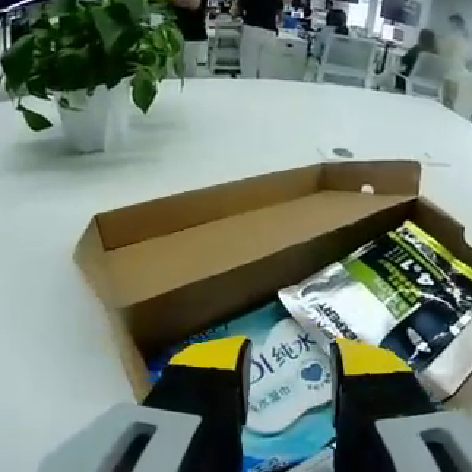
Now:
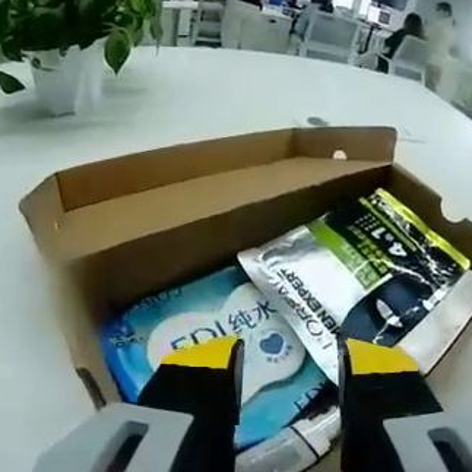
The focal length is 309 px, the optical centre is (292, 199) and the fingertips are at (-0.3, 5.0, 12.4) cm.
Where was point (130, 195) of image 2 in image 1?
[168, 234]
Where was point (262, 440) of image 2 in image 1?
[303, 460]
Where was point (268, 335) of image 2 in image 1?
[308, 365]
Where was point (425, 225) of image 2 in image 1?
[451, 254]
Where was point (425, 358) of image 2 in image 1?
[452, 380]
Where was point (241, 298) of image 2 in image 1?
[283, 332]
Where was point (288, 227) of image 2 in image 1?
[324, 263]
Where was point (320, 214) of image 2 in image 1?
[353, 250]
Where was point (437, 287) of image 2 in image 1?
[462, 312]
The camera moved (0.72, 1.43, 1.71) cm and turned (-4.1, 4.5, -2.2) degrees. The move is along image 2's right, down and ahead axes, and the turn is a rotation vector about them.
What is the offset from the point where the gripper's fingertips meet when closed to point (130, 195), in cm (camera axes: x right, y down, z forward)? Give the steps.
In image 1: (168, 234)
Lens distortion: too large to triangulate
Depth: about 28.1 cm
Right of the camera: about -16.3 cm
Down from the camera: about -0.4 cm
Offset = (right, down, depth) - fingertips = (-16.3, -0.4, 28.1) - (-0.3, 5.0, 12.4) = (-16.0, -5.4, 15.7) cm
Between the fingers? no
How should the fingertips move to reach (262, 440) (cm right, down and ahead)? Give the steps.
In image 1: (303, 460)
Lens distortion: too large to triangulate
Depth: about 13.7 cm
Right of the camera: about -1.7 cm
Down from the camera: about 13.9 cm
Offset = (right, down, depth) - fingertips = (-1.7, 13.9, 13.7) - (-0.3, 5.0, 12.4) = (-1.4, 8.9, 1.3) cm
Between the fingers? no
